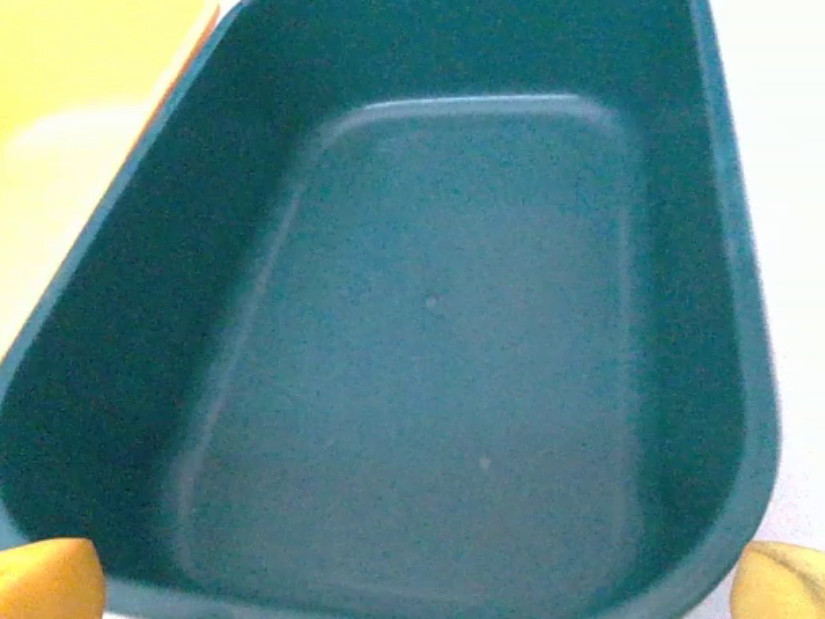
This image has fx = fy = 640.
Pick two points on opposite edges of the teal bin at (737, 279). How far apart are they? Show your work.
Physical size ≈ 16.2 cm
Edge pixels: (34, 311), (762, 311)
Apparent size = 762 − 34 = 728 px
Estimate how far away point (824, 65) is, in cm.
26.0
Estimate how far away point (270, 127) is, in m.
0.254
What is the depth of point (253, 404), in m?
0.204
